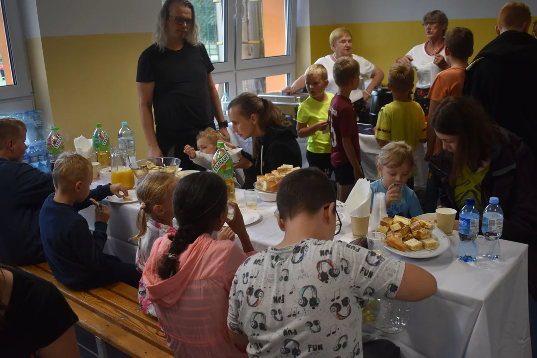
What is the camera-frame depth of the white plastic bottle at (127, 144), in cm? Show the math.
Edges: (126, 121), (130, 162)
True size parallel to the image plane ~ 32.4 cm
Apparent size = sqrt((130 - 126)**2 + (162 - 121)**2) = 41 px
Focal length ~ 460 px
Distance from the camera = focal length * true size / apparent size = 460 * 32.4 / 41 = 363.5 cm
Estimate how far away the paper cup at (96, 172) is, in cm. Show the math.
Edges: (95, 161), (97, 180)
True size parallel to the image plane ~ 11.8 cm
Apparent size = sqrt((97 - 95)**2 + (180 - 161)**2) = 19 px
Distance from the camera = focal length * true size / apparent size = 460 * 11.8 / 19 = 285.7 cm
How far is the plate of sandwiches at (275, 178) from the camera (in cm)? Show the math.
Edges: (290, 164), (262, 200)
True size parallel to the image plane ~ 22.7 cm
Apparent size = sqrt((290 - 262)**2 + (200 - 164)**2) = 46 px
Distance from the camera = focal length * true size / apparent size = 460 * 22.7 / 46 = 227.0 cm
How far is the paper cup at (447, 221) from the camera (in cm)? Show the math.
Edges: (447, 207), (447, 235)
True size parallel to the image plane ~ 10.5 cm
Apparent size = 235 - 207 = 28 px
Distance from the camera = focal length * true size / apparent size = 460 * 10.5 / 28 = 172.5 cm
